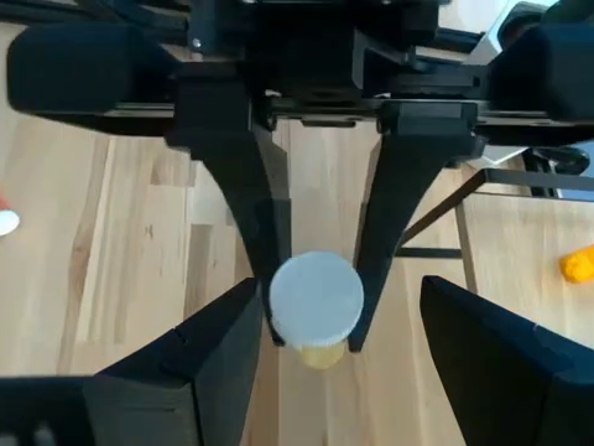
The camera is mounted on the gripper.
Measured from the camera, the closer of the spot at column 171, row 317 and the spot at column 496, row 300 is the spot at column 496, row 300.
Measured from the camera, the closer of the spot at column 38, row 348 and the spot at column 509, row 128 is the spot at column 509, row 128.
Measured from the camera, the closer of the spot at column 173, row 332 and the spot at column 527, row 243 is the spot at column 173, row 332.
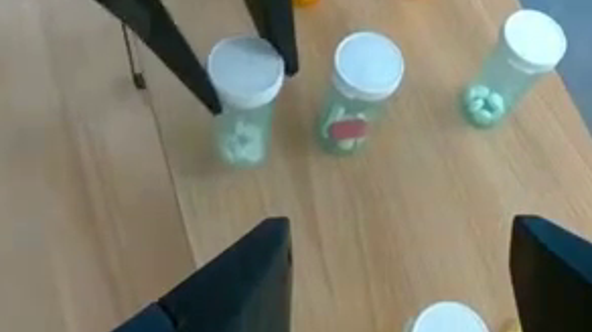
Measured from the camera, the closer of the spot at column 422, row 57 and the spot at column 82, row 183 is the spot at column 422, row 57.
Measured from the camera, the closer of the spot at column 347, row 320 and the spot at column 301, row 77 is the spot at column 347, row 320.
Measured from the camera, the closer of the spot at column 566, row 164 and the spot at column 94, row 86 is the spot at column 566, row 164.
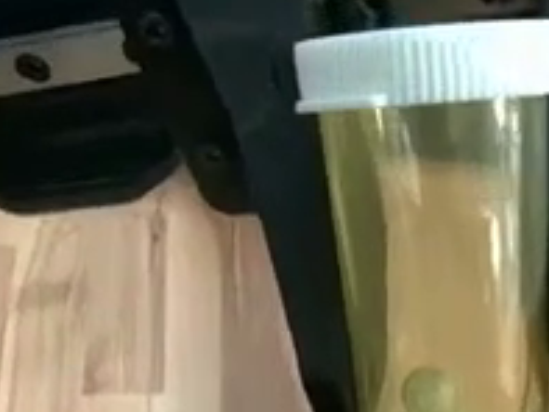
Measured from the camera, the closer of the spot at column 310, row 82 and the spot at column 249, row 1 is the spot at column 310, row 82.
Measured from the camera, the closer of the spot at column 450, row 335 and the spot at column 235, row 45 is the spot at column 450, row 335.
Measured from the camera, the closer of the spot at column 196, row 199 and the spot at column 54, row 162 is the spot at column 54, row 162.
